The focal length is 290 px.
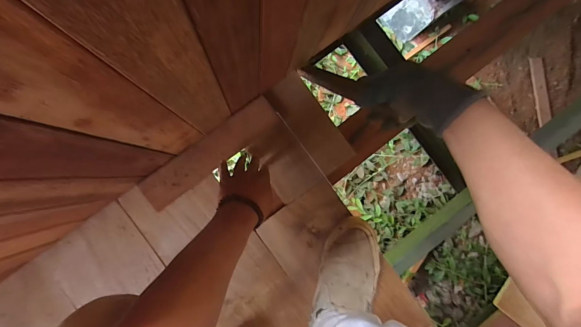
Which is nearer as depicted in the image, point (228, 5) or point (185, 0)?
point (185, 0)

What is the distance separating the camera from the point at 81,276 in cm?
52.9

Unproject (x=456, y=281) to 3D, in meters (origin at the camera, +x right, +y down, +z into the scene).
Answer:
(0.837, 0.594, 1.548)

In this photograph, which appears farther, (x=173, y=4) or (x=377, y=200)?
(x=377, y=200)

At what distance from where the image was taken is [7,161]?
21.3 centimetres

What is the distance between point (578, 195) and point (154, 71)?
1.212ft

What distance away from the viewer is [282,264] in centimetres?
57.1

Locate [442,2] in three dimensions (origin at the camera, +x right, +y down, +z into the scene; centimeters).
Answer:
(73.9, -78.7, 146.4)

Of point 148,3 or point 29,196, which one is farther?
point 29,196

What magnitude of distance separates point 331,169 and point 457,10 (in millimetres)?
1796

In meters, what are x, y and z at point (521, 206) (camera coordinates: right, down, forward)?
(0.207, 0.038, 0.276)

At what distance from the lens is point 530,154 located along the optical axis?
11.54 inches

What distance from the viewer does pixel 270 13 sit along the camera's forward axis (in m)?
0.294

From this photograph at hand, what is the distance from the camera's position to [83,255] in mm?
530

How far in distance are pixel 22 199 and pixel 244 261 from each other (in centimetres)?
36.8

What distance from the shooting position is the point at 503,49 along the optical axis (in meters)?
0.683

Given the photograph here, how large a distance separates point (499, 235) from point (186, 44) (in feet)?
1.095

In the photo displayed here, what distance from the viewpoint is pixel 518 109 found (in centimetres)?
180.5

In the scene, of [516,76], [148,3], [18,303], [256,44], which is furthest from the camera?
[516,76]

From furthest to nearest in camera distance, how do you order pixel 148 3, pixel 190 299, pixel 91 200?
pixel 91 200 → pixel 190 299 → pixel 148 3

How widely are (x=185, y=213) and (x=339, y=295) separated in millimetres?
316

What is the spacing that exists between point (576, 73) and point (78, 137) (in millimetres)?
2464

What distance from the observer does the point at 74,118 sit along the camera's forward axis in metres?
0.222
